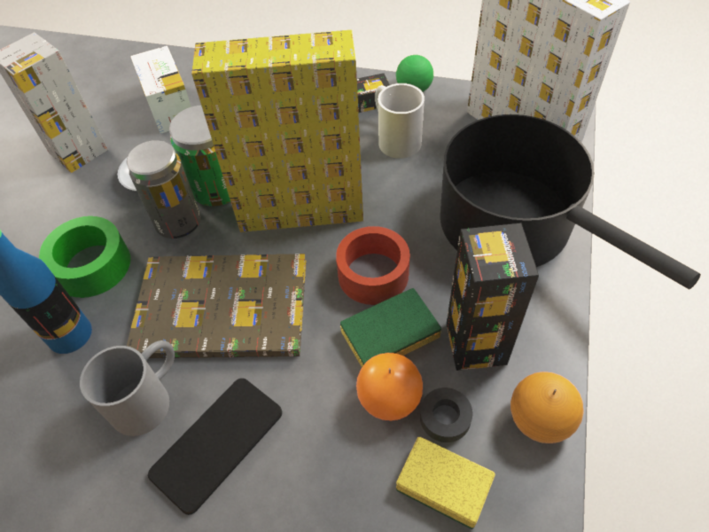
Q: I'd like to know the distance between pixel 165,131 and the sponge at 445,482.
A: The distance of pixel 165,131 from the sponge at 445,482 is about 748 mm.
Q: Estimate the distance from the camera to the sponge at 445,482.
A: The sponge at 445,482 lies at roughly 677 mm from the camera.
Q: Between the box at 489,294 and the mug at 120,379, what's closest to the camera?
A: Depth-wise, of the box at 489,294 and the mug at 120,379, the nearer is the box.
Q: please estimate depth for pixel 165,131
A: Pixel 165,131 sits 1069 mm from the camera.
